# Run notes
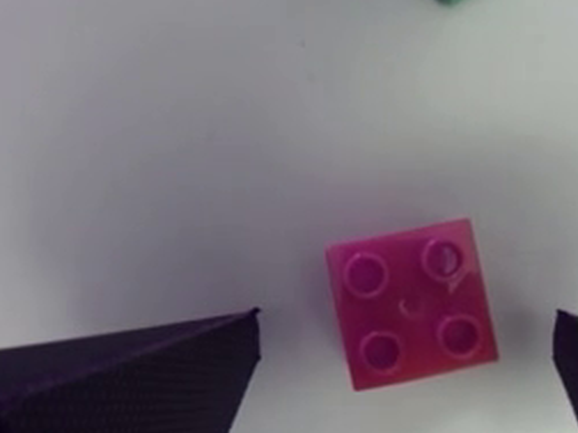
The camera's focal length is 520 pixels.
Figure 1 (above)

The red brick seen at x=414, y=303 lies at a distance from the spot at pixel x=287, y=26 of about 8 cm.
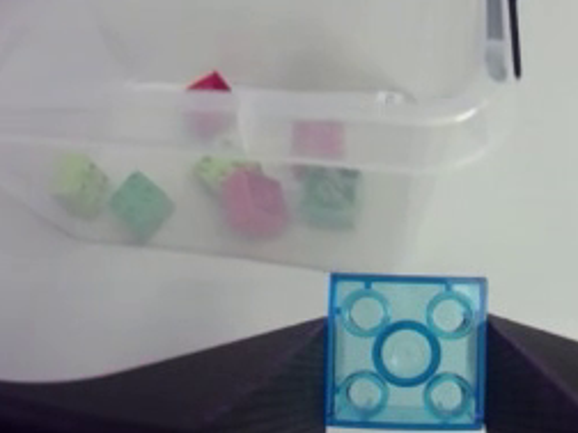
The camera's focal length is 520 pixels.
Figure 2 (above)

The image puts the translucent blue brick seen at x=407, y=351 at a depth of 10 cm.
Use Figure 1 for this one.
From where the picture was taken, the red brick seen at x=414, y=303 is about 10 cm away.
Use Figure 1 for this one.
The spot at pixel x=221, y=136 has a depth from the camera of 14 cm.
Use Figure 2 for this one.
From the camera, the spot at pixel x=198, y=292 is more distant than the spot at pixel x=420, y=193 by 12 cm.
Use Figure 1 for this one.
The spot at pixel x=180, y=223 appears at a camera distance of 14 cm.
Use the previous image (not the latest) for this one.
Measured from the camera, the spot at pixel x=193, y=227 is 14 cm away.
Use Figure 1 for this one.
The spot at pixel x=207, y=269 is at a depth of 13 cm.
